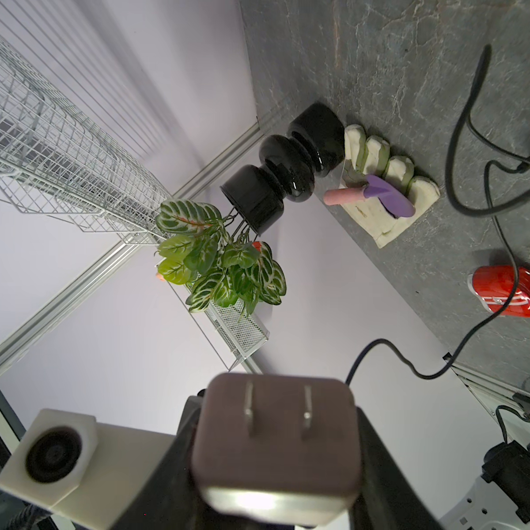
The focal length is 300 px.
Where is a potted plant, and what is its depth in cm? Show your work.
Pixel: (194, 223)
Opposite edges: (159, 254), (273, 259)
Apparent span = √((273 − 159)² + (259 − 254)²) = 114 px
Physical span ≈ 14.4 cm
Distance from the camera = focal length × physical span / apparent span = 300 × 14.4 / 114 = 37.9 cm
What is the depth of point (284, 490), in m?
0.064
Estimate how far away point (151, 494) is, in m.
0.062
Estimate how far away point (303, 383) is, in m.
0.076
